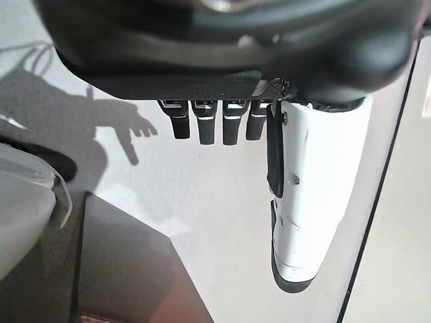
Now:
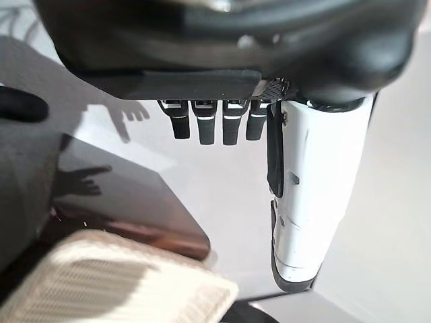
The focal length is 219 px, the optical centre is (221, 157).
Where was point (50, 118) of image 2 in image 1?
[77, 178]
